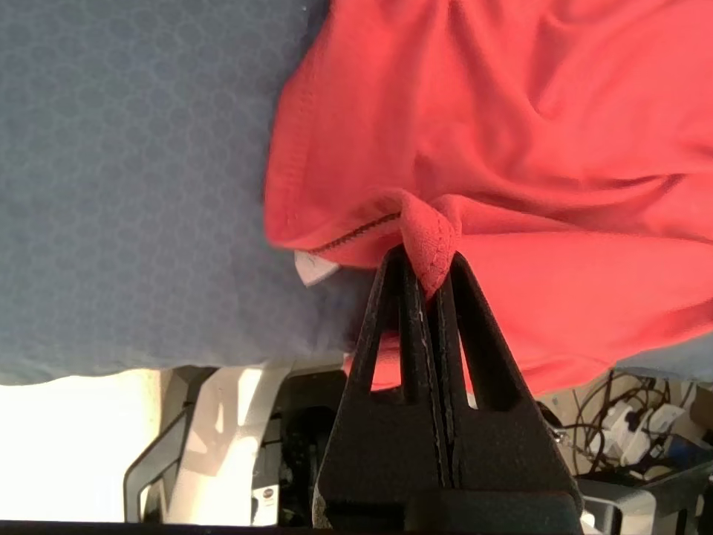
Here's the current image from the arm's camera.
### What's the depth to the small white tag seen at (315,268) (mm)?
It's 194 mm away.

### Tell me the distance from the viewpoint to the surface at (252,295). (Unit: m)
About 0.205 m from the camera.

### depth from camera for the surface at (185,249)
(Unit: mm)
It's roughly 183 mm from the lens.

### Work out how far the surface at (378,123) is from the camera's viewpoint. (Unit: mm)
Maybe 184 mm.

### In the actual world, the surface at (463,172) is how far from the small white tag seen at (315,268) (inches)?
My estimate is 3.0 in.

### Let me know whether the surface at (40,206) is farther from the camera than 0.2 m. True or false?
false

